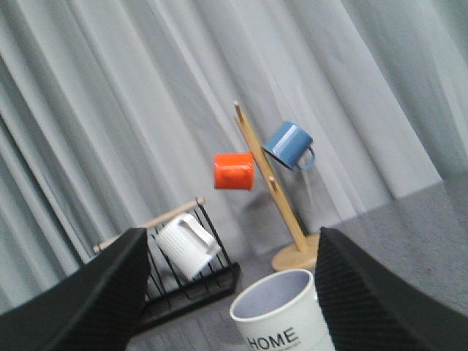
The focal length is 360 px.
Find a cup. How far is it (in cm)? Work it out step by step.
Position in the image: (289, 142)
Opposite edges: (281, 163), (306, 133)
Apparent span = sqrt((306 - 281)**2 + (163 - 133)**2) = 39 px
True span ~ 7.3 cm
Depth = focal length * true span / apparent span = 360 * 7.3 / 39 = 67.4 cm
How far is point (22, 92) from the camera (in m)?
0.825
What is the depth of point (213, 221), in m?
0.828
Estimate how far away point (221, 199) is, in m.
0.814
